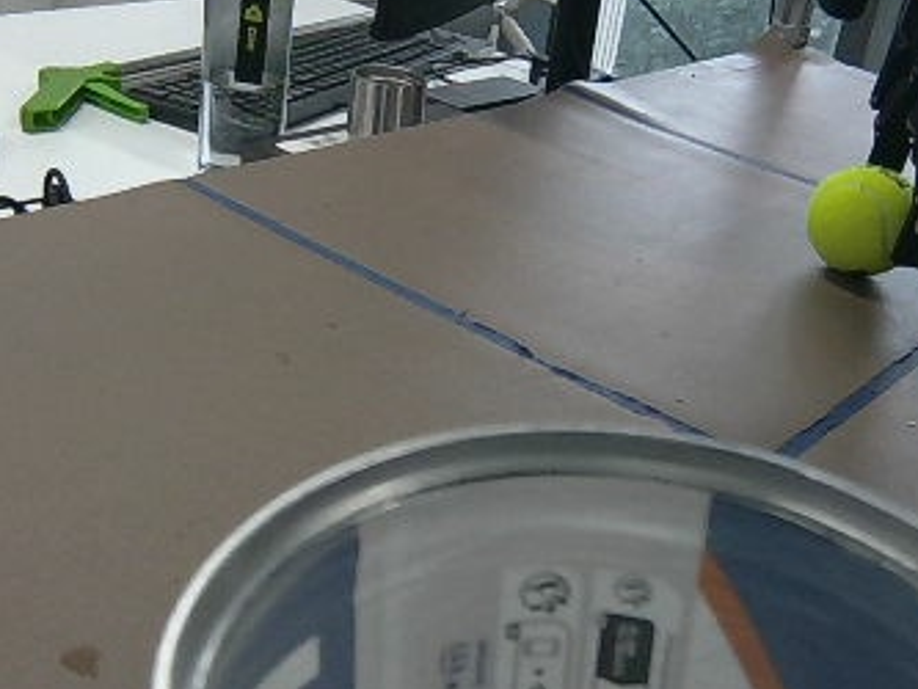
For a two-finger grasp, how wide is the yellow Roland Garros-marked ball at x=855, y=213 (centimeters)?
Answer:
The yellow Roland Garros-marked ball at x=855, y=213: about 5.4 cm.
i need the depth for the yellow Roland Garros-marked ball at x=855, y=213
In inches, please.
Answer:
Maybe 29.5 in.
